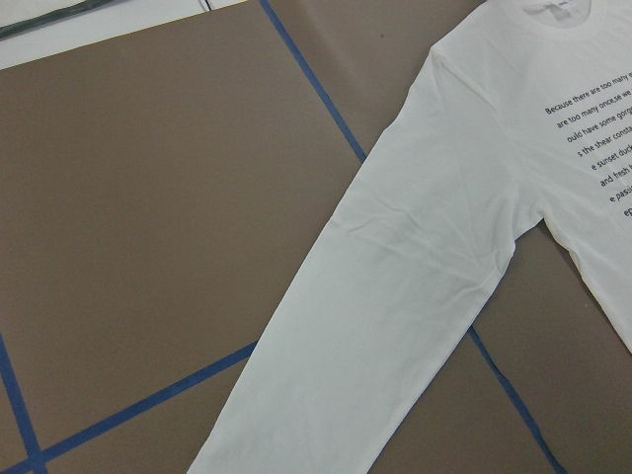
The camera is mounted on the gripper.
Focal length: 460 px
I want the one farther from the camera, the spot at <459, 421> or the spot at <398, 146>. The spot at <398, 146>.
Let me know the depth of the spot at <616, 79>. 63 cm.
From this vantage point, how far off is the spot at <48, 117>? 49 cm.
How far into the scene is the spot at <538, 418>, counting from the camera? 44 cm.
In three-dimensional space, how far apart are the spot at <459, 421> and the spot at <246, 167>? 33 cm.
Let me know the depth of the spot at <446, 289>. 48 cm.
